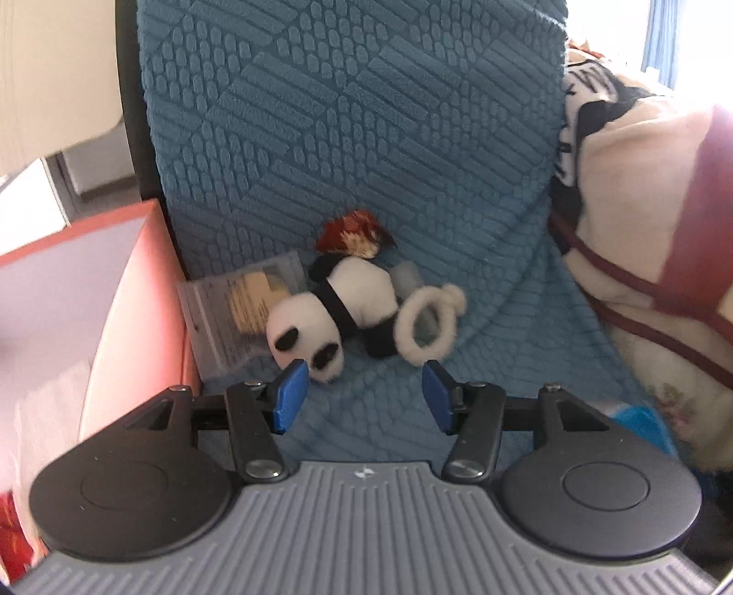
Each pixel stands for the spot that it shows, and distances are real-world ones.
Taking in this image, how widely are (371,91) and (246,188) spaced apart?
11.8 centimetres

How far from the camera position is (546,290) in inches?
12.05

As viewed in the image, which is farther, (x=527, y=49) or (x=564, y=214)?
(x=564, y=214)

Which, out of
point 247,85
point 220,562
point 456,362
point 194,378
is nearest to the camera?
point 220,562

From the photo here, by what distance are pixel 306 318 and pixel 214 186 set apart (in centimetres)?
12.2

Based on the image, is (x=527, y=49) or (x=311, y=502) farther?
(x=527, y=49)

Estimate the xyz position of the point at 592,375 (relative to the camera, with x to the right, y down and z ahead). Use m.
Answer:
(0.199, 0.076, 0.248)

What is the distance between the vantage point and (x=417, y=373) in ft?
0.848

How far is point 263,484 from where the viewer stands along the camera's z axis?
0.055m

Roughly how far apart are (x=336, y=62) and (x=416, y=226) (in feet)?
0.522

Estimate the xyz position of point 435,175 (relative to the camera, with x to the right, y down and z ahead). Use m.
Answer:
(0.059, -0.098, 0.278)

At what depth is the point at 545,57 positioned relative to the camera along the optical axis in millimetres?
226

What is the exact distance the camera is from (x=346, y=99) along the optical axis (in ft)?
0.719

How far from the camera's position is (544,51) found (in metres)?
0.221

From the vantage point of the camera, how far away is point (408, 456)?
209mm

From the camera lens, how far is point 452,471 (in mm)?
60

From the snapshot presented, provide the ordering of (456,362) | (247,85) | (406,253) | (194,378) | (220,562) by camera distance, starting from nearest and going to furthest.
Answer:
(220,562), (247,85), (194,378), (456,362), (406,253)

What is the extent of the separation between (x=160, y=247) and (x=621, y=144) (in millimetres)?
385

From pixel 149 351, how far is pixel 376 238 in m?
0.194

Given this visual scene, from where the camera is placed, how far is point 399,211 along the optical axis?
292 mm

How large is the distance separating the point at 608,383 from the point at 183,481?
31.4cm

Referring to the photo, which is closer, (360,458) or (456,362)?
(360,458)

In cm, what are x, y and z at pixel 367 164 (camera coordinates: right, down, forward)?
(0.1, -9.8, 25.6)
